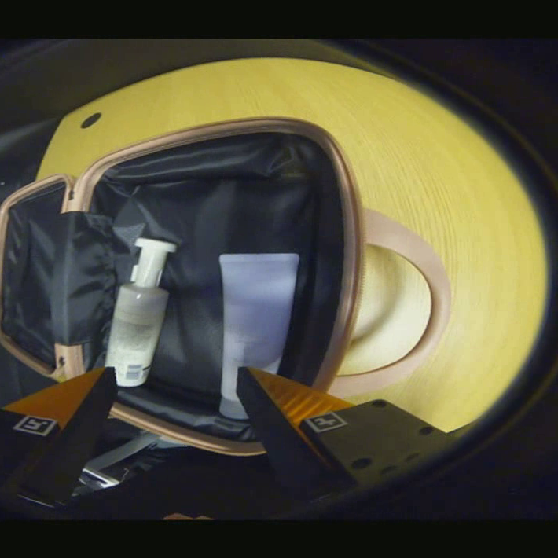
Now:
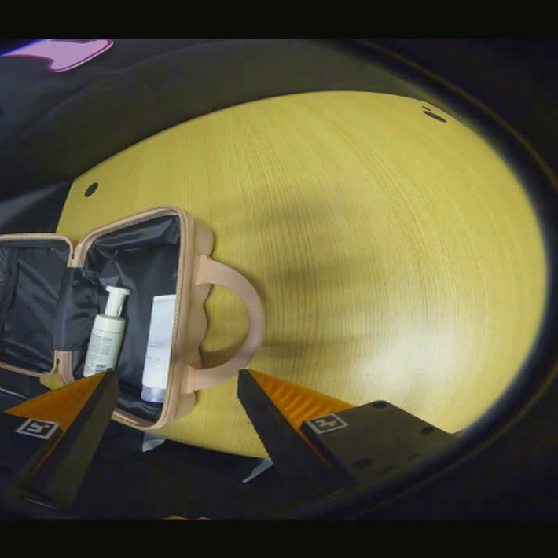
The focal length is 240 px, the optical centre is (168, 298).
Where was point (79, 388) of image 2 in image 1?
on the gripper
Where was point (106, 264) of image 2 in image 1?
[123, 206]
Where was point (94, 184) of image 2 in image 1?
[96, 114]
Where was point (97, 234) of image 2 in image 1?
[111, 162]
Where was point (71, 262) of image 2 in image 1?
[68, 205]
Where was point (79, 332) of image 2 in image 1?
[90, 314]
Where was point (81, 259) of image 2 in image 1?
[85, 199]
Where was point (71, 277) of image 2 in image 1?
[71, 228]
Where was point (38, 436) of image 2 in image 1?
on the gripper
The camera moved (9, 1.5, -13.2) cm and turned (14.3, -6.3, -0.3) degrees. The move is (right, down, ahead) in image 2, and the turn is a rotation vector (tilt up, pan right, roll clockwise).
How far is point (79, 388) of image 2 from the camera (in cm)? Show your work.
Same point in image 1: it moves with the camera, so can't triangulate
Depth by eye ≈ 12.0 cm
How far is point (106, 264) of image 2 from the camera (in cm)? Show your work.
Same point in image 1: (123, 206)
Lens distortion: too large to triangulate
Depth by eye ≈ 40.5 cm
